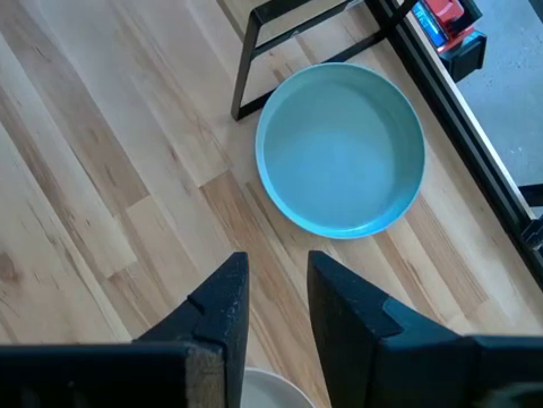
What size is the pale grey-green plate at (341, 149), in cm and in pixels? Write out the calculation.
True span ≈ 18.8 cm
Edge pixels: (340, 62), (340, 239)
Span in the image = 239 - 62 = 177 px
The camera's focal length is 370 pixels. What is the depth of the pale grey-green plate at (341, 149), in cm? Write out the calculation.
Depth = focal length · true span / span in the image = 370 · 18.8 / 177 = 39.3 cm
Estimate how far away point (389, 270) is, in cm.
40.1
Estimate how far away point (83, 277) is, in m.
0.359
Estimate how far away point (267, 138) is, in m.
0.391
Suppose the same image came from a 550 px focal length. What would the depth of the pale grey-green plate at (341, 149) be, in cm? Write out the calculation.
Depth = focal length · true span / span in the image = 550 · 18.8 / 177 = 58.4 cm
